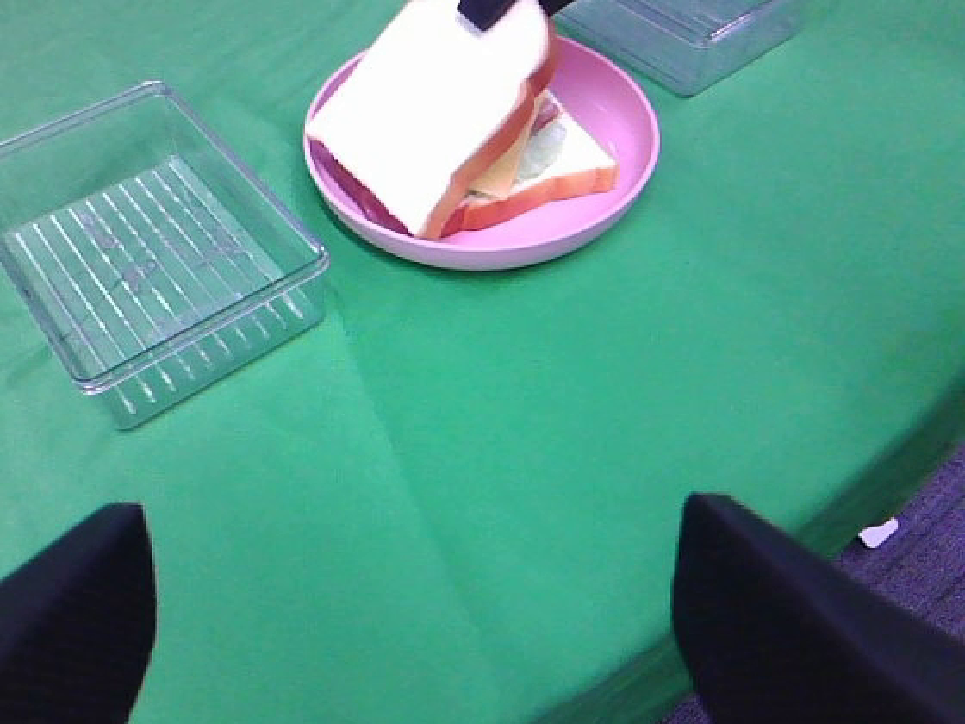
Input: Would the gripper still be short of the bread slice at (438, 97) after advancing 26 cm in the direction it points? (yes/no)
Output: Yes
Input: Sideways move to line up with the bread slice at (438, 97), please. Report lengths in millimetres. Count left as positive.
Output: -21
